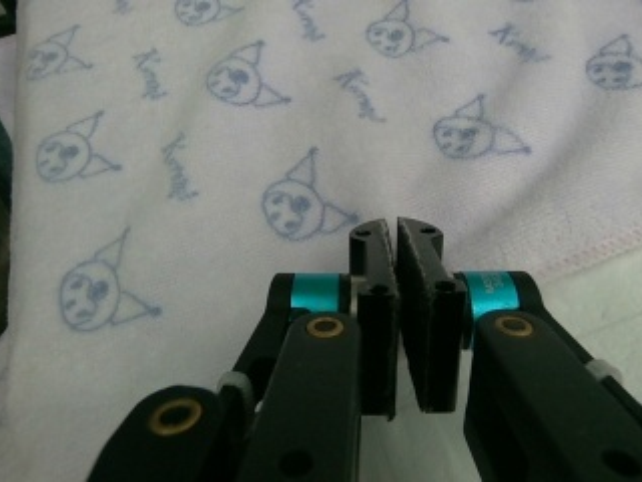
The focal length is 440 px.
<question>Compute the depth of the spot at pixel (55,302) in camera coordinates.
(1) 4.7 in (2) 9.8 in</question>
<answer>(1)</answer>
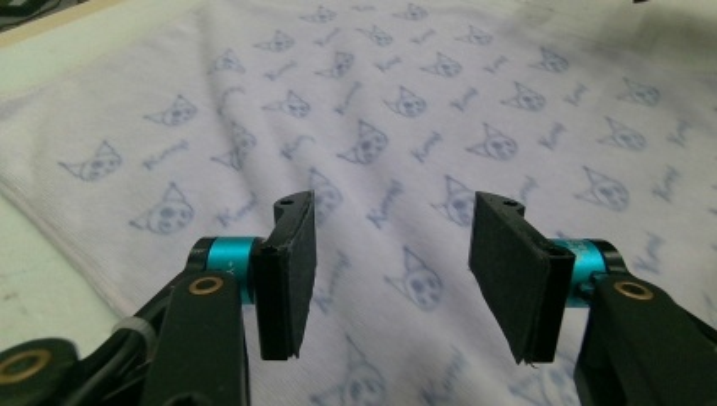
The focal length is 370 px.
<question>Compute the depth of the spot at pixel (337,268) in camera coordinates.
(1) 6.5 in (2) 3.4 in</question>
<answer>(1)</answer>
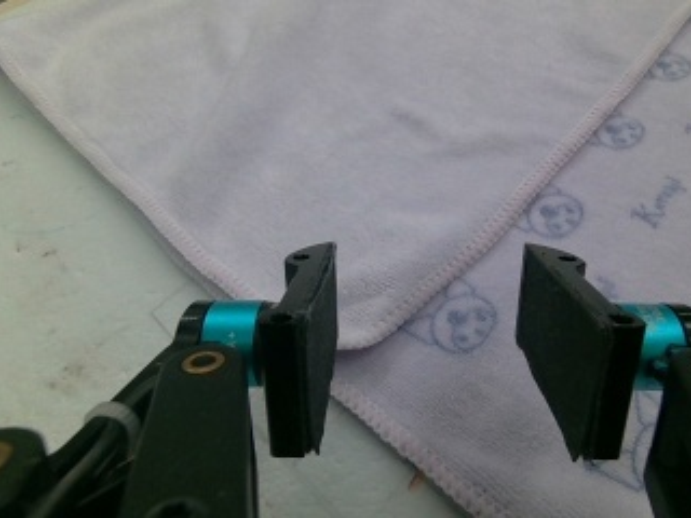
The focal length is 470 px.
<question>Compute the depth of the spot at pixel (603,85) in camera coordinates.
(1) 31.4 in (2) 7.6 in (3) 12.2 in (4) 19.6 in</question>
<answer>(2)</answer>
